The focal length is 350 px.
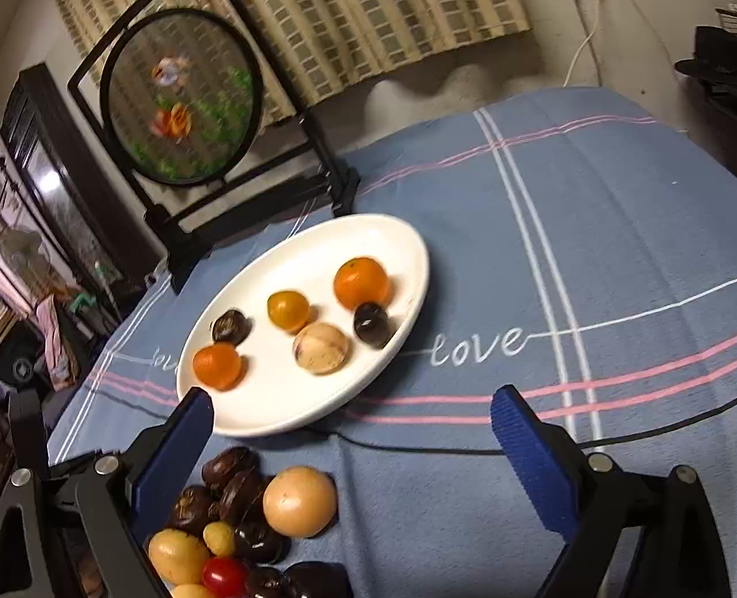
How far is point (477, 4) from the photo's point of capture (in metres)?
0.628

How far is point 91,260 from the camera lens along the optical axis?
1.417 metres

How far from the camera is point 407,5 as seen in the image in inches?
27.42

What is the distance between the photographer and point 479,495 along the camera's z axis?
14.9 centimetres

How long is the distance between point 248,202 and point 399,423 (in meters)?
0.441

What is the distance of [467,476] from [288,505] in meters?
0.097

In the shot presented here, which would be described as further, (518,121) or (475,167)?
(518,121)

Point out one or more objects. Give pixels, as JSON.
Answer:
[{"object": "plate", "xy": [302, 411]}]

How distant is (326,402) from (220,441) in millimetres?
131

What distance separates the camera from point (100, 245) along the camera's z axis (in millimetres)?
1324

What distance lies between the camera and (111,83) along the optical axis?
0.371m

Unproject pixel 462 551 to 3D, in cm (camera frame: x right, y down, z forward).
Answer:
(4.6, 11.9, 13.1)

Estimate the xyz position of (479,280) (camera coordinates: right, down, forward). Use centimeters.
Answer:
(8.3, -1.4, 25.6)

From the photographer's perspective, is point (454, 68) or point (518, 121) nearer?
point (518, 121)

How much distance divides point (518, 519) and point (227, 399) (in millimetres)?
244

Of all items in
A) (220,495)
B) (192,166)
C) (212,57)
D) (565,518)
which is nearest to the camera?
(565,518)

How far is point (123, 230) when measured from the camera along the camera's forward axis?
1.383 meters

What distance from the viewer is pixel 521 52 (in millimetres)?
761
